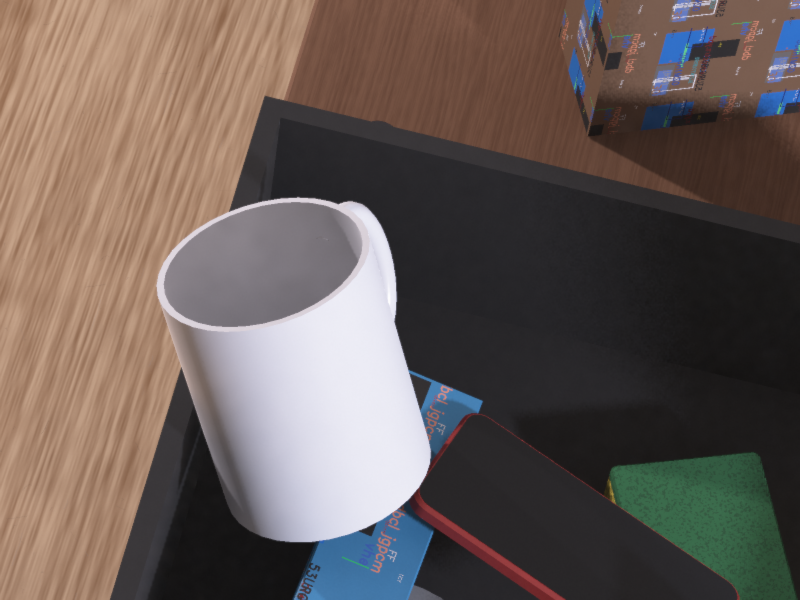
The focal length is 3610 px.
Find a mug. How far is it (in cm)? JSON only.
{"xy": [303, 378], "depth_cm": 145.5}
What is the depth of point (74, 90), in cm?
260.4
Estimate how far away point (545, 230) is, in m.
1.63
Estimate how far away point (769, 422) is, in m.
1.68
